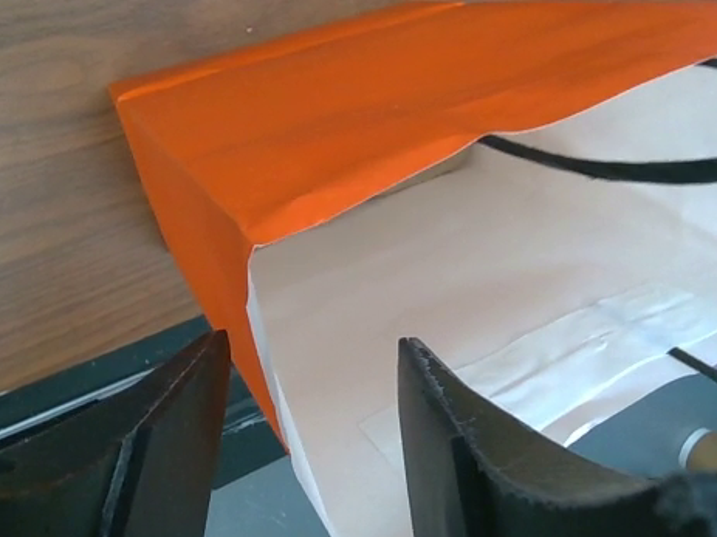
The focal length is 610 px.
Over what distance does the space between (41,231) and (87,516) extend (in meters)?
0.328

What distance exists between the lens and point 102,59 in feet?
1.073

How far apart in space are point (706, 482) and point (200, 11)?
365 millimetres

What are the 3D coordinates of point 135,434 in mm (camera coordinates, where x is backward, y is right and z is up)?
(-82, -30, -22)

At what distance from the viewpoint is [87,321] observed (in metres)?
0.381

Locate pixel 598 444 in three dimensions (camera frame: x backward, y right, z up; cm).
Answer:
(-72.1, 28.1, -20.6)

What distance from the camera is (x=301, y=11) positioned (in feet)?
1.214

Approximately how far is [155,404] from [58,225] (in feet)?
0.983

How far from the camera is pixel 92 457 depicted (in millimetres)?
72

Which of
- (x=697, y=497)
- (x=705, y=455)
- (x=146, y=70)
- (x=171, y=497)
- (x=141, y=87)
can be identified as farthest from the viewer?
(x=705, y=455)

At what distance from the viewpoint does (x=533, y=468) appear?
6.9 centimetres

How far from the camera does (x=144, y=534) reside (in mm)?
80

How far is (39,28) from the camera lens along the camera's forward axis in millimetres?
307

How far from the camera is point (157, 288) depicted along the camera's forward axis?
395mm

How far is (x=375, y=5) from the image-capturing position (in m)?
0.392

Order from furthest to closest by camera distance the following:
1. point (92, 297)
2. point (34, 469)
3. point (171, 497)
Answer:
1. point (92, 297)
2. point (171, 497)
3. point (34, 469)

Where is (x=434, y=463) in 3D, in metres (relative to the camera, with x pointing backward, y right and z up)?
(-0.082, 0.010, -0.026)

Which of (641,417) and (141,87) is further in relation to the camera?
(641,417)

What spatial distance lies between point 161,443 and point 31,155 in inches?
11.80

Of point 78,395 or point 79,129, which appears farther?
point 78,395

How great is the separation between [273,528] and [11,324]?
0.920 feet
